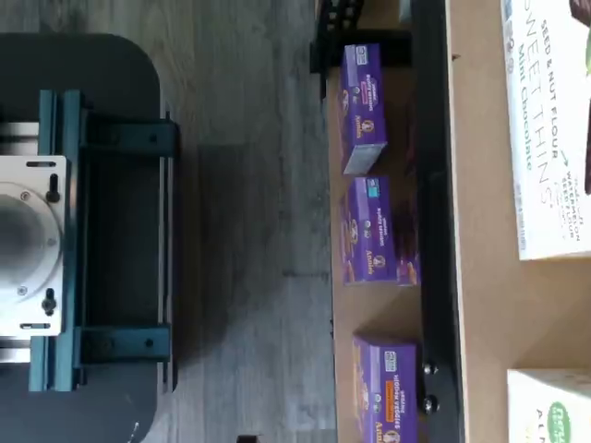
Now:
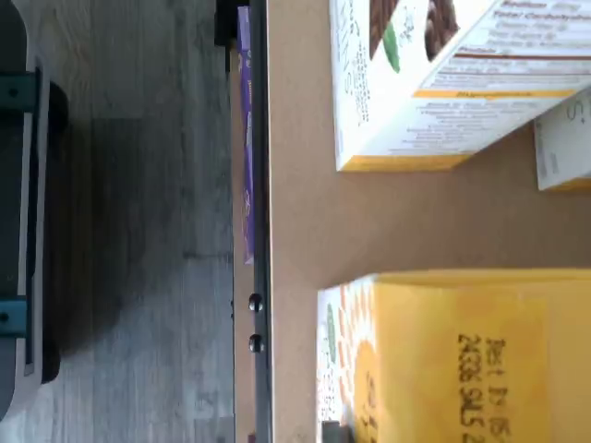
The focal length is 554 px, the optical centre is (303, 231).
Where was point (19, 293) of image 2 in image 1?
[159, 319]
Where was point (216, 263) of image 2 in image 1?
[314, 281]
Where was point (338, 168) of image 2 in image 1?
[522, 258]
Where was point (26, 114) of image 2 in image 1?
[161, 158]
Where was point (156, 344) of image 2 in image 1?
[260, 358]
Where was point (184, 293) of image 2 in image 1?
[284, 310]
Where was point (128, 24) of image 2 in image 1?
[230, 56]
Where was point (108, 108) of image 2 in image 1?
[213, 136]
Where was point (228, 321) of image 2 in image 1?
[326, 337]
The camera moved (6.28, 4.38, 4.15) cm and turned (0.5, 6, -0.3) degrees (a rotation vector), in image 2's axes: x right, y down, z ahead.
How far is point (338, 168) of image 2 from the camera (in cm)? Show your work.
Match in image 1: (522, 258)
Lens distortion: small
With the camera's turn undone = (522, 258) rotated by (-0.5, -6, 0.3) degrees = (457, 263)
Disparity in x = 457 - 338 = 119 px
Pixels from centre = 457 - 303 = 154 px
Depth = (focal length · move right - pixels from centre · move ahead) / disparity = (554 · 6.28 - 154 · 4.15) / 119 = (3479.12 - 639.1) / 119 = 2840.02 / 119 = 23.9 cm
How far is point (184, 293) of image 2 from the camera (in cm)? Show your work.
Match in image 1: (284, 310)
Lens distortion: small
With the camera's turn undone = (284, 310) rotated by (-0.5, -6, 0.3) degrees = (225, 315)
Disparity in x = 225 - 184 = 41 px
Pixels from centre = 225 - 303 = -78 px
Depth = (focal length · move right - pixels from centre · move ahead) / disparity = (554 · 6.28 - (-78) · 4.15) / 41 = (3479.12 - (-323.7)) / 41 = 3802.82 / 41 = 92.8 cm
